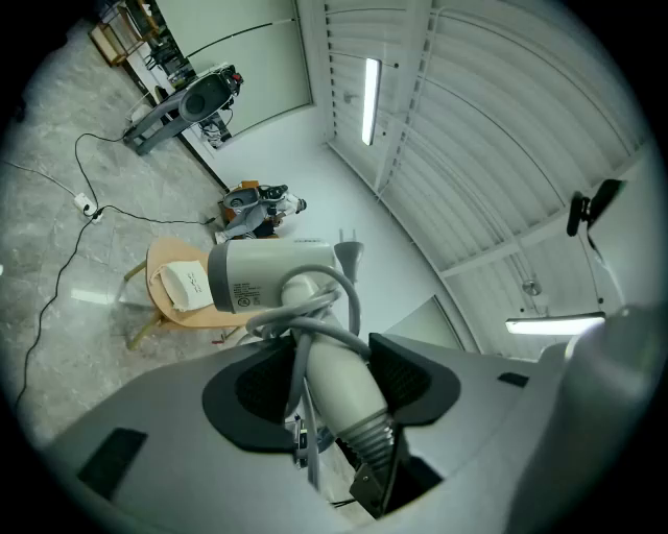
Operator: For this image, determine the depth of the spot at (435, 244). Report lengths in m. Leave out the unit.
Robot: 2.20
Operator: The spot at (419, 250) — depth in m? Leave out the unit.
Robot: 2.44
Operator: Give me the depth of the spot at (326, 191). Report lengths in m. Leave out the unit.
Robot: 2.83
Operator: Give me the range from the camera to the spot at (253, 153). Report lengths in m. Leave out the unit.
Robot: 2.53
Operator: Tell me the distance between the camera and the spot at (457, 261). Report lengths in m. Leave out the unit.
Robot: 1.94
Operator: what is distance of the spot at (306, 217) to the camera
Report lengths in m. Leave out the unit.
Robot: 2.71
